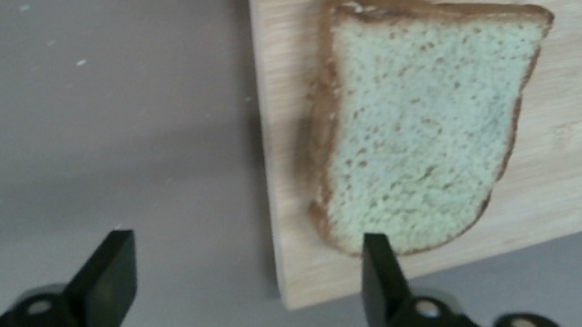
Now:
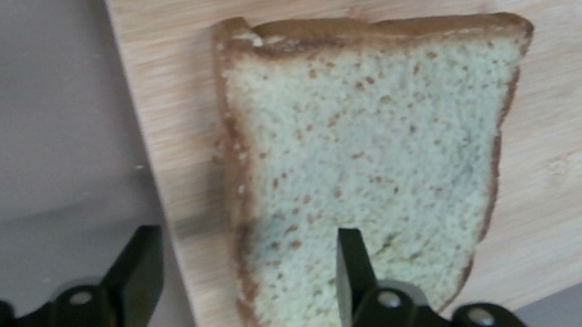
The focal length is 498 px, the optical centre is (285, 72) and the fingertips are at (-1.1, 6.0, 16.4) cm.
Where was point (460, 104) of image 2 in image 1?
[494, 70]
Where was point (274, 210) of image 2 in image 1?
[351, 135]
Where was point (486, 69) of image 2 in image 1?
[515, 45]
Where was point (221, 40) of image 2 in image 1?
[333, 5]
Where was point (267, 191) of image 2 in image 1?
[348, 120]
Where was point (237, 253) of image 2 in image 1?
[322, 164]
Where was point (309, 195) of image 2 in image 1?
[378, 127]
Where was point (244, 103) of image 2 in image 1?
[342, 52]
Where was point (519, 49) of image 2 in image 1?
[542, 32]
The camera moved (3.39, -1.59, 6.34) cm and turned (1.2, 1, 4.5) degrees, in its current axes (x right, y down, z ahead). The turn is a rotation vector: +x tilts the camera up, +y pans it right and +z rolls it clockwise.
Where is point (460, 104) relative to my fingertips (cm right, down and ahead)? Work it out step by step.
Match in image 1: (494, 70)
Lens distortion: small
Corrected for the turn = (494, 70) rotated by (-1.2, -1, -4.5) degrees = (483, 64)
Disparity in y = 64 − 104 = -40 px
Pixels from centre = 64 − 72 = -8 px
Depth = (focal length × move down − pixels from centre × move ahead) ÷ disparity = (498 × (-1.59) − (-8) × 6.34) ÷ (-40) = (-791.82 − (-50.72)) ÷ (-40) = -741.1 ÷ (-40) = 18.5 cm
Right of the camera = (x − centre x) × depth ÷ focal length = (460 − 285) × 18.5 ÷ 498 = 6.5 cm
Down from the camera = (y − centre y) × depth ÷ focal length = (104 − 72) × 18.5 ÷ 498 = 1.2 cm
Offset = (right, down, depth) − fingertips = (6.5, 1.2, 18.5) − (-1.1, 6.0, 16.4) = (7.6, -4.8, 2.1) cm
Is that point where the fingertips would close? no
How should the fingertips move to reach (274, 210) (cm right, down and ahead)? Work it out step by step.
Match in image 1: (351, 135)
Lens distortion: small
Corrected for the turn = (351, 135) rotated by (-1.2, -1, -4.5) degrees = (347, 140)
Disparity in x = 347 − 274 = 73 px
Pixels from centre = 347 − 285 = 62 px
Depth = (focal length × move right − pixels from centre × move ahead) ÷ disparity = (498 × 3.39 − 62 × 6.34) ÷ 73 = (1688.22 − 393.08) ÷ 73 = 1295.14 ÷ 73 = 17.7 cm
Right of the camera = (x − centre x) × depth ÷ focal length = (274 − 285) × 17.7 ÷ 498 = -0.4 cm
Down from the camera = (y − centre y) × depth ÷ focal length = (210 − 72) × 17.7 ÷ 498 = 4.9 cm
Offset = (right, down, depth) − fingertips = (-0.4, 4.9, 17.7) − (-1.1, 6.0, 16.4) = (0.7, -1.1, 1.3) cm
Is that point where the fingertips would close? no
